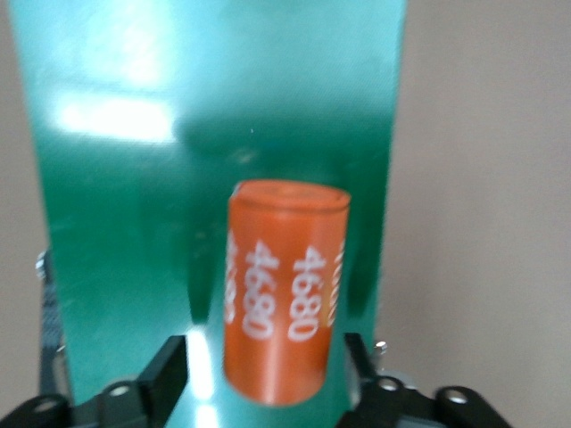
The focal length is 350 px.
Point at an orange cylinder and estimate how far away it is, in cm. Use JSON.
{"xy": [284, 299], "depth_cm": 12.0}
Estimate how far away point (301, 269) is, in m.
0.118
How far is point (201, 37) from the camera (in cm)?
13.4
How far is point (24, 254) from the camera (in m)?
0.225
